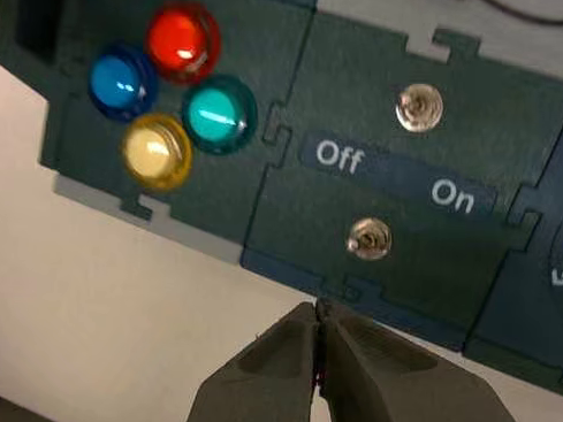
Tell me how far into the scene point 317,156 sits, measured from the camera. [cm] 19.9 cm or so.
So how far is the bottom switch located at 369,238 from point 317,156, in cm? Just about 3.9 cm.
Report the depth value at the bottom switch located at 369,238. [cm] Close to 19.7 cm.
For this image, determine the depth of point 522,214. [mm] The depth is 180 mm.
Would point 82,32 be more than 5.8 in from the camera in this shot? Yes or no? Yes.
